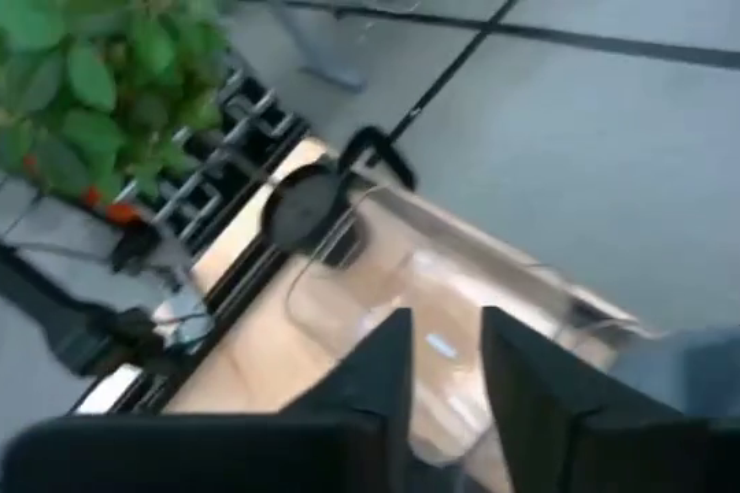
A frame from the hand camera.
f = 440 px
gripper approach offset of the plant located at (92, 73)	20 cm
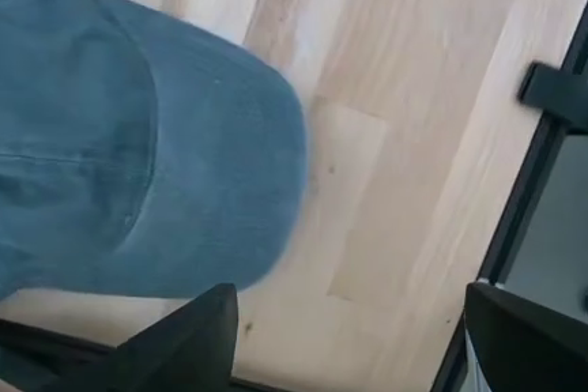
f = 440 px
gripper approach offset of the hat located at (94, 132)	13 cm
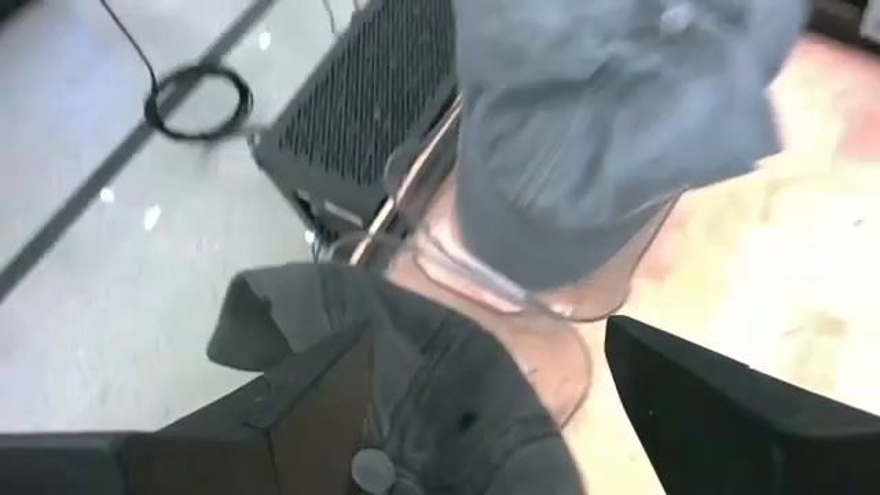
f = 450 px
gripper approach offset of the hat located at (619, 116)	16 cm
